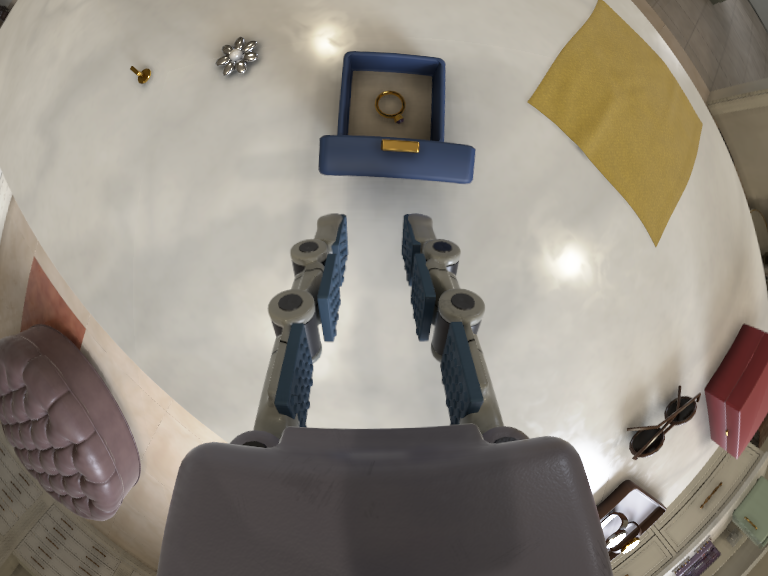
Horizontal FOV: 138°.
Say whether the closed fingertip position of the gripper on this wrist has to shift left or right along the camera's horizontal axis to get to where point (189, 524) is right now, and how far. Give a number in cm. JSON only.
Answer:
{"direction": "left", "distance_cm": 2.7}

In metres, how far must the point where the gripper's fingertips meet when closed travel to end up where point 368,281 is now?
0.098

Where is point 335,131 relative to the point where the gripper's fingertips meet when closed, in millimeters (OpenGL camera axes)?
(-31, 99, -73)

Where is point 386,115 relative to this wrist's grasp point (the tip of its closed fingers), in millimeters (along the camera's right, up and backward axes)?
(6, 106, -63)

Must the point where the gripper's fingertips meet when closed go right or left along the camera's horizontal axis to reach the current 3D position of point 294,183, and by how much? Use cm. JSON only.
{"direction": "left", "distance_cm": 6.1}

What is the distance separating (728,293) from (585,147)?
0.343 metres

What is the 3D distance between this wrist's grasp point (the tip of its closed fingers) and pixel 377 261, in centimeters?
9.4

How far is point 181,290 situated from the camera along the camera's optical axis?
0.755 ft

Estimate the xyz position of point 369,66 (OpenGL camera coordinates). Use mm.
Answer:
(-11, 161, -193)

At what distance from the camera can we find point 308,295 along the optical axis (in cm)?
9.9

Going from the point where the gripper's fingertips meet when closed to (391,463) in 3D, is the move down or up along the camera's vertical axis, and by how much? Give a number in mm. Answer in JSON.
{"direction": "down", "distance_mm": 43}

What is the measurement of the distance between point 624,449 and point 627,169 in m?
0.341

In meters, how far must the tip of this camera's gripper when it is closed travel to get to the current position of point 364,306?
0.105

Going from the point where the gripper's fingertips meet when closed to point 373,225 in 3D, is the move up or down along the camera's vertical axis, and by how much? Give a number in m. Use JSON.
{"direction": "up", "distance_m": 0.030}

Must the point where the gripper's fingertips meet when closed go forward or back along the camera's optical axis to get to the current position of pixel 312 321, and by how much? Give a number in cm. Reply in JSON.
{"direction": "back", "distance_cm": 4.2}

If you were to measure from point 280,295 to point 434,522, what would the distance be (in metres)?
0.079

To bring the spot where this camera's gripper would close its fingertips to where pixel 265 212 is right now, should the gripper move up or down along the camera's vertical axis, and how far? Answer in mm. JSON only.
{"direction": "up", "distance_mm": 41}

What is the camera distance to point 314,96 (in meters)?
0.205

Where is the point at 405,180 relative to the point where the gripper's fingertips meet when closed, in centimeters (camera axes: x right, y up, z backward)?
(1.9, 6.3, -8.3)

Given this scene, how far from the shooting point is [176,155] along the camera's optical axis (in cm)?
20.7
